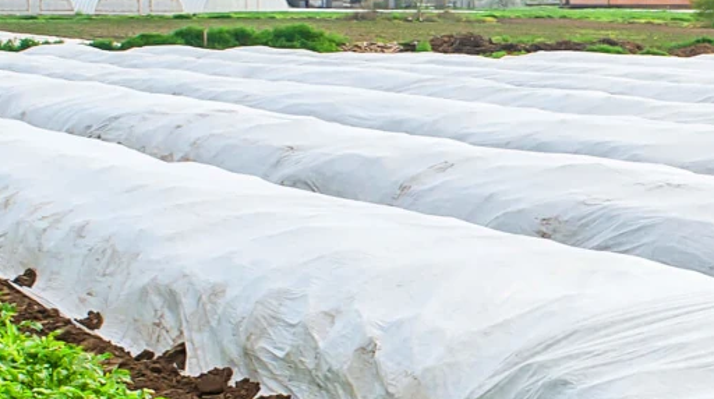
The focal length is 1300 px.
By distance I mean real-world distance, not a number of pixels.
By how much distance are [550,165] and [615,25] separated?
142 ft

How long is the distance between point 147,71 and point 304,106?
7715 millimetres

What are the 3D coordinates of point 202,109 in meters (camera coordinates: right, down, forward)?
(-1.66, -0.97, 14.42)

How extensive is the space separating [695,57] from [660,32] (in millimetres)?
20077

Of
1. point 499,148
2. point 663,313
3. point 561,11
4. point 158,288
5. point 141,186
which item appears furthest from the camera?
point 561,11

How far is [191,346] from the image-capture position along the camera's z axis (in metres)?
7.17

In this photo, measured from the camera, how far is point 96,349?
7.65 meters

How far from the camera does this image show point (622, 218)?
26.2 ft

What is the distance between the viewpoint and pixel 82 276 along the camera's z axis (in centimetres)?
862

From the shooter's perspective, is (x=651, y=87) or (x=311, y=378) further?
(x=651, y=87)

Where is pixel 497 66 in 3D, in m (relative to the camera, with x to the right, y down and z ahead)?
(2.49, -2.36, 23.10)

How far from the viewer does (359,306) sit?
620 cm

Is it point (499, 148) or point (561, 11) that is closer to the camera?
point (499, 148)

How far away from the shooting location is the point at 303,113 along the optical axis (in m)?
15.9

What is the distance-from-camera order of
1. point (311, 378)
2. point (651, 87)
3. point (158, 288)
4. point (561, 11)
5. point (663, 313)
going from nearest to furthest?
point (663, 313)
point (311, 378)
point (158, 288)
point (651, 87)
point (561, 11)

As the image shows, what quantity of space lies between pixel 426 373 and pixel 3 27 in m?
46.4

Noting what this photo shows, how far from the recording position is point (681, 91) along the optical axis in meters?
16.9

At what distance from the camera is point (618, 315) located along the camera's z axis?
5.15m

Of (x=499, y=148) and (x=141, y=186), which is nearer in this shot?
(x=141, y=186)

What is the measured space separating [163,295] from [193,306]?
40 cm

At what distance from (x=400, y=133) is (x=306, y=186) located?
217cm

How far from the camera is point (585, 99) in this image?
14956 millimetres

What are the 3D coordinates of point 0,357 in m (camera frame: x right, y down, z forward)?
(-1.45, 0.65, 5.46)
